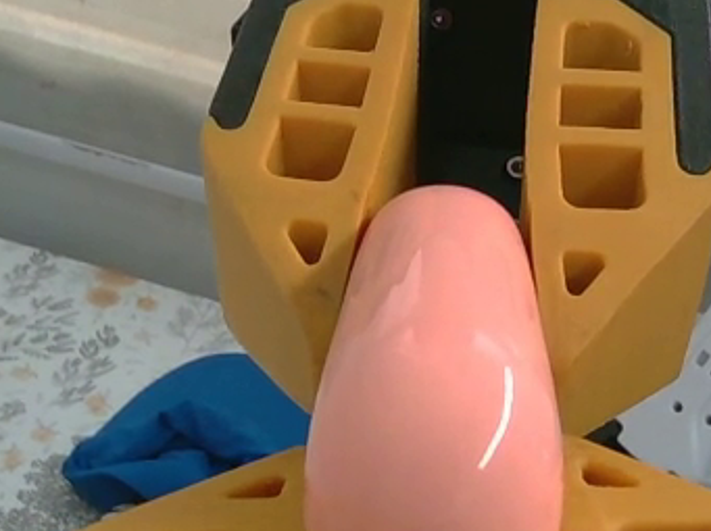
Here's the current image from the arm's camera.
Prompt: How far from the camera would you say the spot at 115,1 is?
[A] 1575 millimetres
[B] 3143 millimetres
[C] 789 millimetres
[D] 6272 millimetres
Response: [C]

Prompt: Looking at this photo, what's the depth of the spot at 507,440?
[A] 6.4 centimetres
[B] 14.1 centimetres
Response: [A]

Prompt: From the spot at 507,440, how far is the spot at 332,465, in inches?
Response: 0.5 inches

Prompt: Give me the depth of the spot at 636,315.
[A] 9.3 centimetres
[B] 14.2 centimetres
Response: [A]

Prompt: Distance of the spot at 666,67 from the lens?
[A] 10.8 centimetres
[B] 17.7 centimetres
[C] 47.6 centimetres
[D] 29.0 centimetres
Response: [A]

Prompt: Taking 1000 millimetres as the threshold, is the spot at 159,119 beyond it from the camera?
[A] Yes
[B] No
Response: [B]

